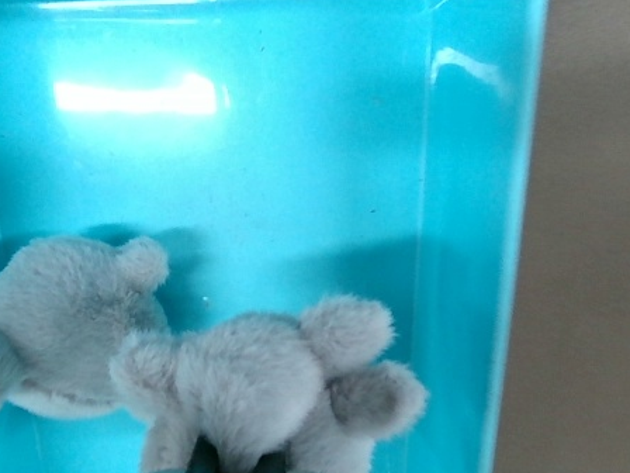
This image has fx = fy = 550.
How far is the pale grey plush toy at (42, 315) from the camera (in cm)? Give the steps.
True size ~ 7.9 cm
Edges: (38, 239), (48, 415)
Size in pixels = sqrt((48 - 38)**2 + (415 - 239)**2) = 176 px
Distance = focal length * true size / size in pixels = 550 * 7.9 / 176 = 24.7 cm
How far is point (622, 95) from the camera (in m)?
0.249
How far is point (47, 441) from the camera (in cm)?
32.3
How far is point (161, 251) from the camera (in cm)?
25.7
